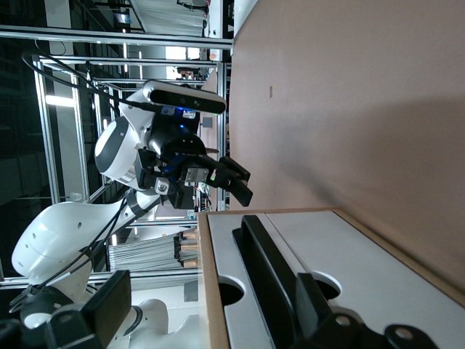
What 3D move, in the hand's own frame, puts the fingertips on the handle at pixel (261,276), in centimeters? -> It's 3.2 cm to the right, 2.6 cm down and 5.5 cm forward in the gripper's frame.
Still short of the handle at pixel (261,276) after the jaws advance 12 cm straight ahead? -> no
